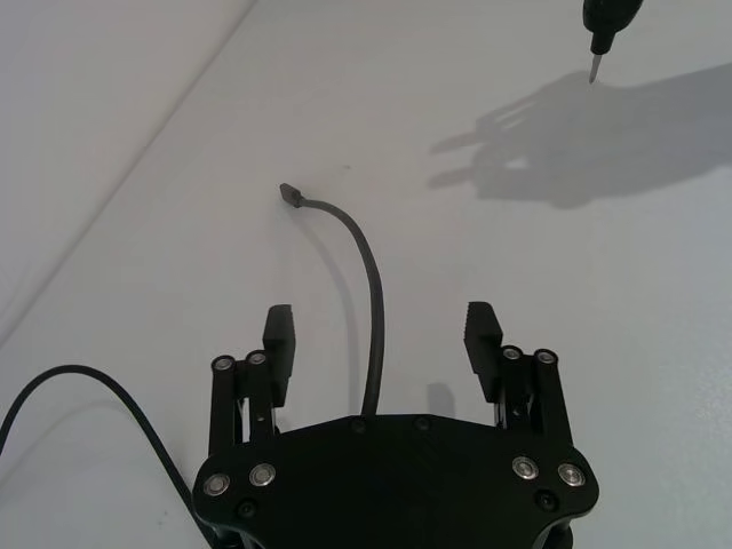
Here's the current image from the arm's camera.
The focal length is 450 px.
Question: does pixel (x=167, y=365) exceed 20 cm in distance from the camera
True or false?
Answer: true

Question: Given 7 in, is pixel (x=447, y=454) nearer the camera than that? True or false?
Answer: true

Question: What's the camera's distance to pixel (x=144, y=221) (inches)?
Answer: 16.8 in

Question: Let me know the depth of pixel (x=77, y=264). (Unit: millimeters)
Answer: 423 mm

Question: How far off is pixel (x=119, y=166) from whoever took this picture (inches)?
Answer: 19.2 in

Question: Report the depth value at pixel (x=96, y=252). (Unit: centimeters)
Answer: 42.4 cm

